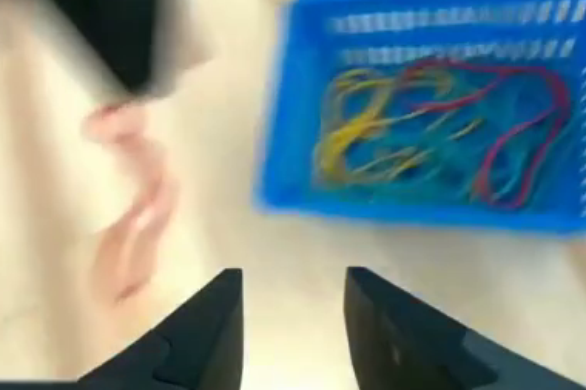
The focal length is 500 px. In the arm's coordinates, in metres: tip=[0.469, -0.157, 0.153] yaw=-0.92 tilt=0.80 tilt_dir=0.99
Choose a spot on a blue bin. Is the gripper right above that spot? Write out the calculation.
Blue bin: at (563, 22)
Spot straight below the gripper: (376, 355)
Offset right in the picture ~ 0.103 m
Offset up in the picture ~ 0.139 m
Picture right, in the arm's axes = (cos(yaw), sin(yaw)) = (cos(-0.92), sin(-0.92)) = (0.606, -0.796)
Picture up, in the arm's axes = (-sin(yaw), cos(yaw)) = (0.796, 0.606)
Move = offset right * picture right + offset up * picture up = 0.103 * (0.606, -0.796) + 0.139 * (0.796, 0.606) = (0.173, 0.002) m
Target = tip + move = (0.469, -0.157) + (0.173, 0.002) = (0.642, -0.155) m
Length of the move = sqrt(0.173**2 + 0.002**2) = 0.173 m
Lined up (within 0.02 m)? 0.173 >= 0.02, so no
